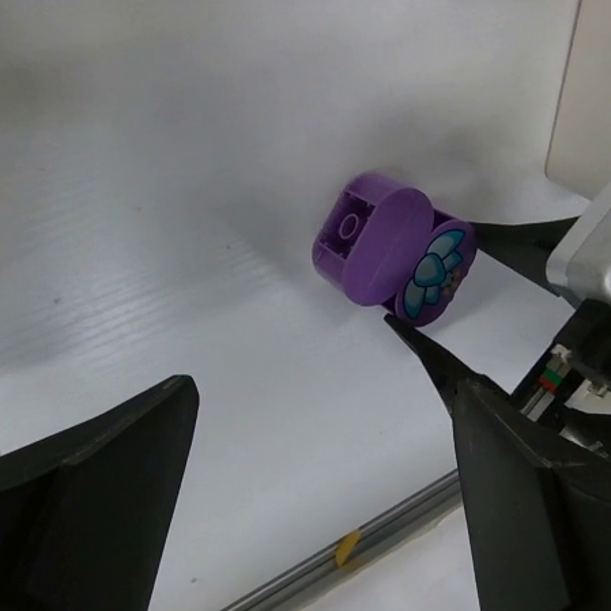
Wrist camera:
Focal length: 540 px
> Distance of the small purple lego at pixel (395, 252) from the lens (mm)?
265 millimetres.
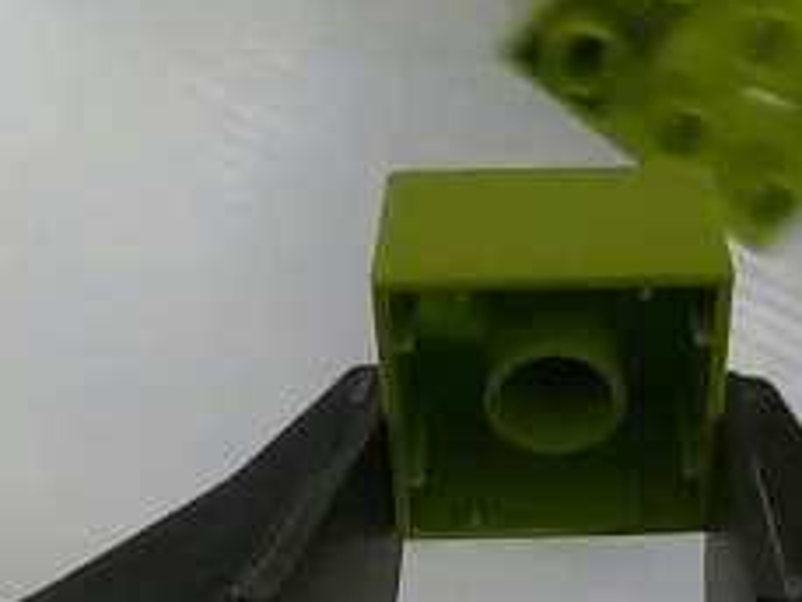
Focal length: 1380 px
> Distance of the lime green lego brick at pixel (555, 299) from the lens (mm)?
136 millimetres.
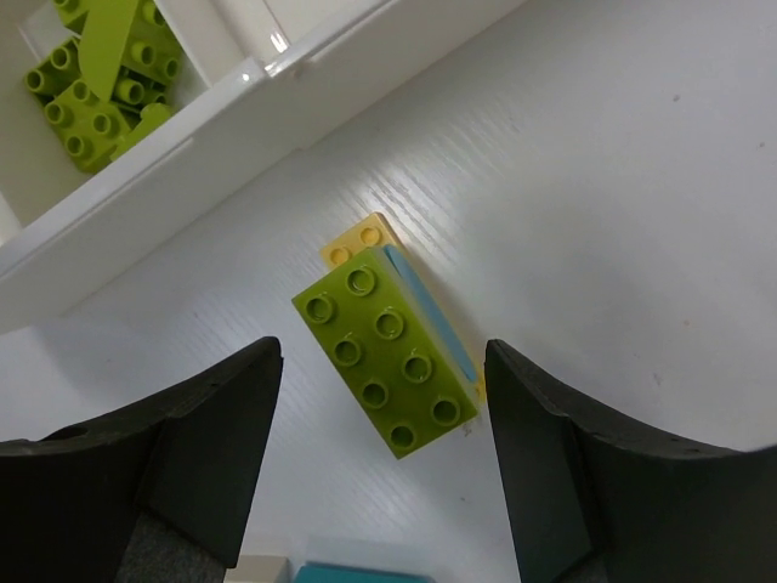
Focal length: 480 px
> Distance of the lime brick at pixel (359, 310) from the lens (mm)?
151 millimetres.
